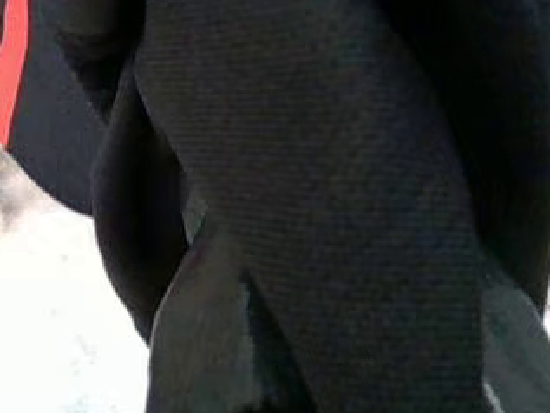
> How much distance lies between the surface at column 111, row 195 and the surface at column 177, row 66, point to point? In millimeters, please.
35 mm
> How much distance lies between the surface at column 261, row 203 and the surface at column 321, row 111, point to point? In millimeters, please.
9 mm
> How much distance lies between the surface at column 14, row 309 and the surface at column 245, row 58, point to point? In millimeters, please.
1045 mm
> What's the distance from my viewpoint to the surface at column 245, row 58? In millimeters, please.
55 mm
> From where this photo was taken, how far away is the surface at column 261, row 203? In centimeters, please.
5.7 cm
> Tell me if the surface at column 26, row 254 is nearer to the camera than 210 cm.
Yes
